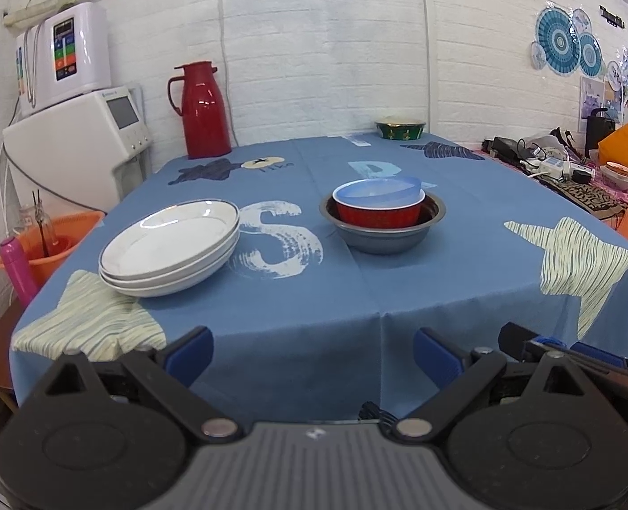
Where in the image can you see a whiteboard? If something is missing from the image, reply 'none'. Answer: none
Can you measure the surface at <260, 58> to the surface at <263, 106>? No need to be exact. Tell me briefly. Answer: From the surface at <260, 58> to the surface at <263, 106> it is 16 cm.
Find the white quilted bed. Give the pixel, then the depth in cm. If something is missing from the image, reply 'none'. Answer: none
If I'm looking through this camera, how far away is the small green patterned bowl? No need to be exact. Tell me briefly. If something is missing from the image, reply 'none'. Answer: The small green patterned bowl is at a depth of 90 cm.
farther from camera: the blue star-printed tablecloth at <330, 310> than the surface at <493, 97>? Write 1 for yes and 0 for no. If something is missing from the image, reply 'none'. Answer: 0
